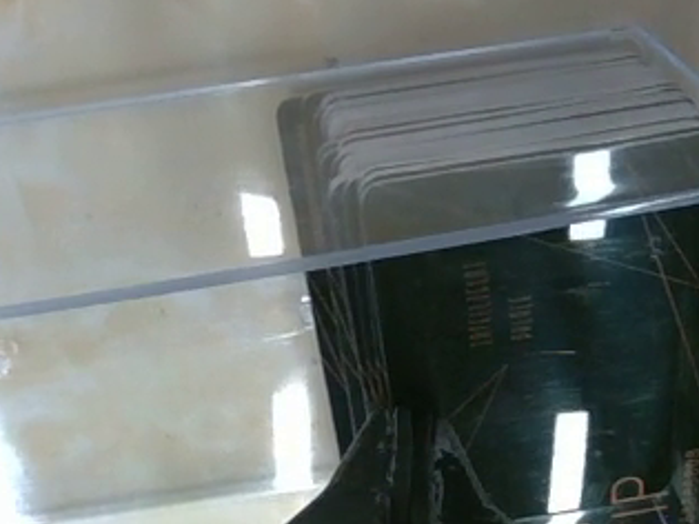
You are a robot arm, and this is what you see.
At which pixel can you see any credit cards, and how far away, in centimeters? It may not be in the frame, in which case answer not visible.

(518,143), 13.3cm

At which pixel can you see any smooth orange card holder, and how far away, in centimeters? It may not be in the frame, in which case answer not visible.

not visible

